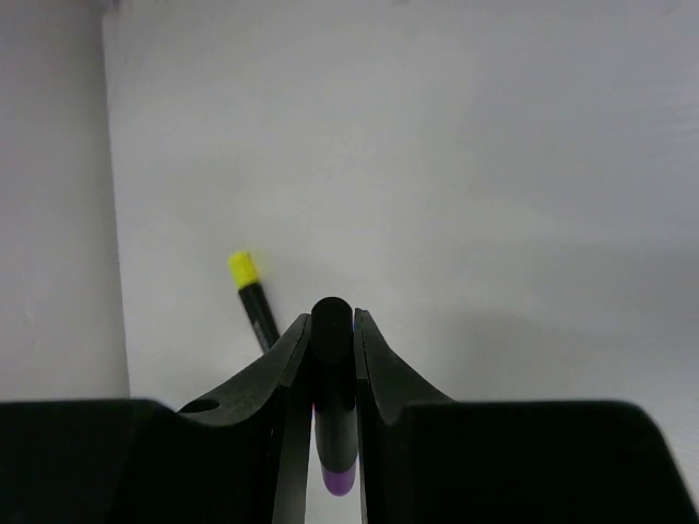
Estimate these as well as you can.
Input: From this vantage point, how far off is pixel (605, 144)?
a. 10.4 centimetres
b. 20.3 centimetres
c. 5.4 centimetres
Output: b.
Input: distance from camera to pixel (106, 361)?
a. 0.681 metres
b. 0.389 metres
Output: a.
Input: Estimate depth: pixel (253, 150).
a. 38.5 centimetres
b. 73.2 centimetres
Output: a.
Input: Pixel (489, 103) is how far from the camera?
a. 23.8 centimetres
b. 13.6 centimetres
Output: a.
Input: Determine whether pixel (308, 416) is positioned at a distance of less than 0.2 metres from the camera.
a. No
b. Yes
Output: b.
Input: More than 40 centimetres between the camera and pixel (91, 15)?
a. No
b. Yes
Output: b.
